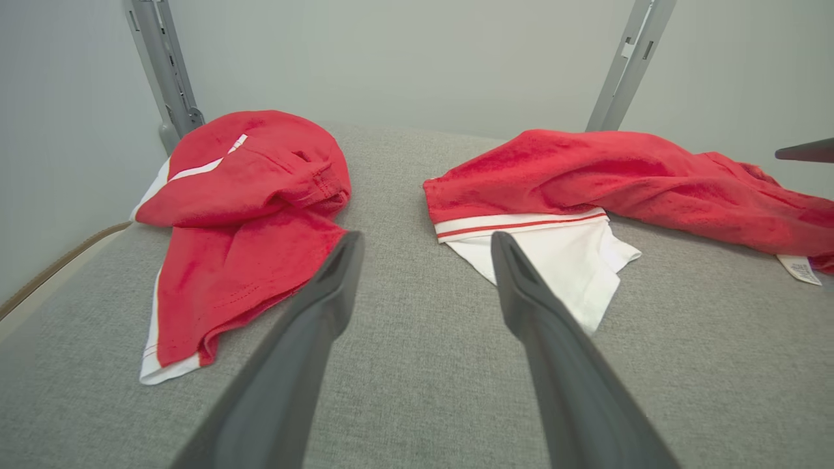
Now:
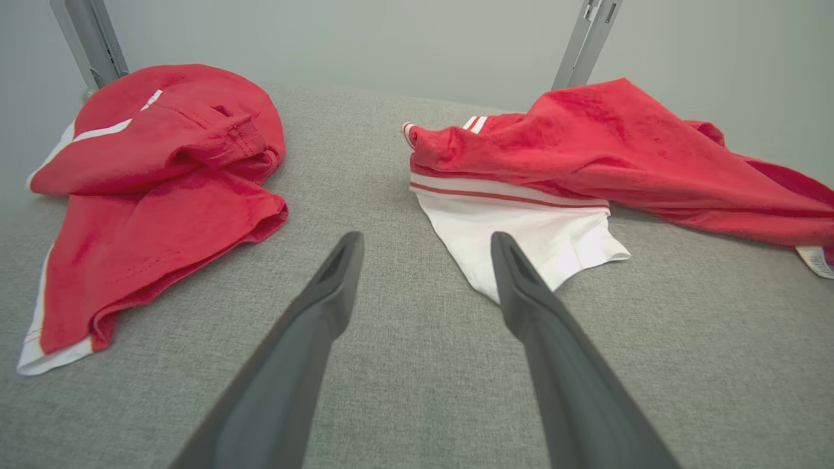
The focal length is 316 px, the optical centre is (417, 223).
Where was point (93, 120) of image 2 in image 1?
[187, 160]
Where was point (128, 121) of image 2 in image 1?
[217, 161]
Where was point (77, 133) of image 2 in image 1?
[173, 170]
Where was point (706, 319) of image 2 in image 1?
[756, 362]
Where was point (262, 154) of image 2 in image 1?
[337, 195]
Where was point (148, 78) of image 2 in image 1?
[232, 122]
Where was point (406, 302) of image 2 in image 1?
[466, 334]
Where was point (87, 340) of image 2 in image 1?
[196, 356]
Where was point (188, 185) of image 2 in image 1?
[277, 222]
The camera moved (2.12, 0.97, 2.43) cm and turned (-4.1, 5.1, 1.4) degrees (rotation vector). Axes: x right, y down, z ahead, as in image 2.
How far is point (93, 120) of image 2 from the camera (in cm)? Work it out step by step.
Match in image 1: (187, 160)
Lens distortion: too large to triangulate
Estimated depth: about 26.1 cm
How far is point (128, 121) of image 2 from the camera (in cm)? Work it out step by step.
Match in image 1: (217, 161)
Lens distortion: too large to triangulate
Estimated depth: about 25.4 cm
